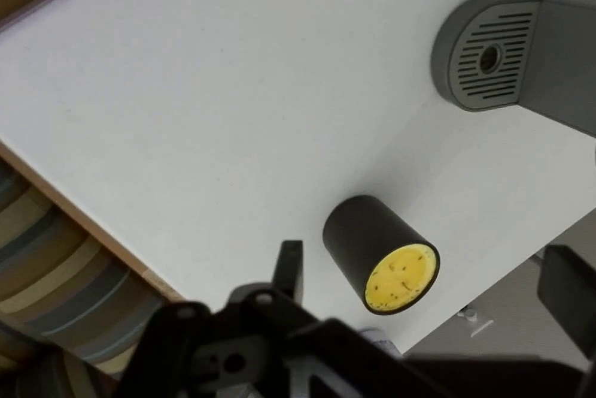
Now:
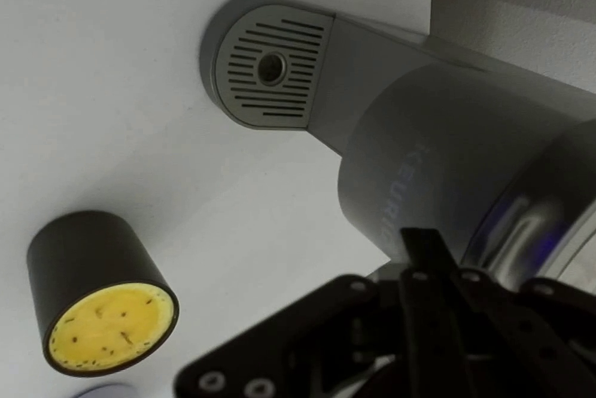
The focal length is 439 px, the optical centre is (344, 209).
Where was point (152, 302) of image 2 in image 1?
[421, 259]
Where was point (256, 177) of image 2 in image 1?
[469, 152]
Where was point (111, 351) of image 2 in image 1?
[395, 296]
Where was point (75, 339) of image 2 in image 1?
[376, 287]
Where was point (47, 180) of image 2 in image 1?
[333, 177]
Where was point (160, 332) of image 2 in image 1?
[426, 281]
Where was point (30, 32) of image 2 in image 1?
[326, 74]
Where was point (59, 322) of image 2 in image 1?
[371, 275]
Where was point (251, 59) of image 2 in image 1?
[474, 55]
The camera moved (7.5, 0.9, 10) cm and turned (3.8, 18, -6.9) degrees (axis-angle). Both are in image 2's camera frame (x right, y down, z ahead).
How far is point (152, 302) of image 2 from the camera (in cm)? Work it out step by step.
Match in image 1: (421, 259)
Lens distortion: small
With the camera's turn undone = (421, 259) rotated by (-3.8, -18, 6.9) degrees = (274, 289)
Parallax in x = 274 - 152 = 122 px
Pixels from centre = 274 - 344 = -70 px
Depth = (focal length · move right - pixels from centre · move ahead) / parallax = (439 · 7.5 - (-70) · 10) / 122 = (3292.5 - (-700)) / 122 = 3992.5 / 122 = 32.7 cm
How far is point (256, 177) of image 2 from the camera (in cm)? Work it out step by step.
Match in image 1: (469, 152)
Lens distortion: small
With the camera's turn undone = (469, 152) rotated by (-3.8, -18, 6.9) degrees = (332, 190)
Parallax in x = 332 - 256 = 76 px
Pixels from centre = 332 - 344 = -12 px
Depth = (focal length · move right - pixels from centre · move ahead) / parallax = (439 · 7.5 - (-12) · 10) / 76 = (3292.5 - (-120)) / 76 = 3412.5 / 76 = 44.9 cm
